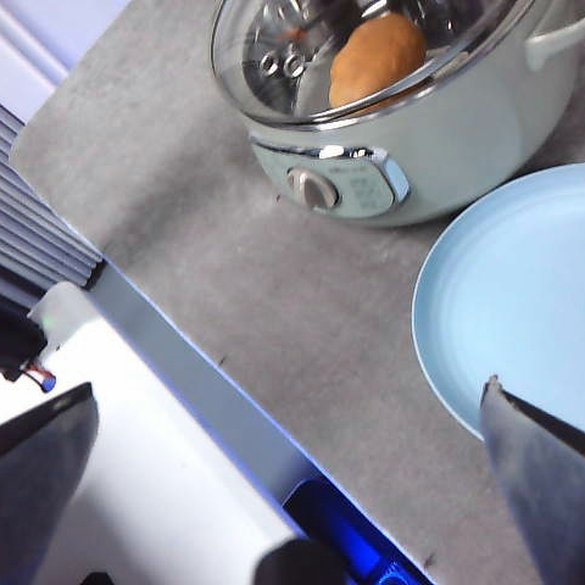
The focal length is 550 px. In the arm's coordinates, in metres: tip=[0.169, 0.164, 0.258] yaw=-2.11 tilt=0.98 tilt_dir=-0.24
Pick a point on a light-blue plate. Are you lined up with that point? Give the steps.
Light-blue plate: pixel (542, 291)
Going straight down, the gripper lands at: (453, 534)
Gap right in the picture ≈ 0.080 m
Gap up in the picture ≈ 0.141 m
Picture right, in the arm's axes = (cos(yaw), sin(yaw)) = (cos(-2.11), sin(-2.11)) = (-0.513, -0.858)
Picture up, in the arm's axes = (-sin(yaw), cos(yaw)) = (0.858, -0.513)
Move = gap right × picture right + gap up × picture up = 0.080 × (-0.513, -0.858) + 0.141 × (0.858, -0.513) = (0.080, -0.141) m
Target = tip + move = (0.169, 0.164) + (0.080, -0.141) = (0.249, 0.023) m
Length of the move = √(0.080² + (-0.141)²) = 0.162 m
Lined up (within 0.02 m)? 0.162 ≥ 0.02, so no
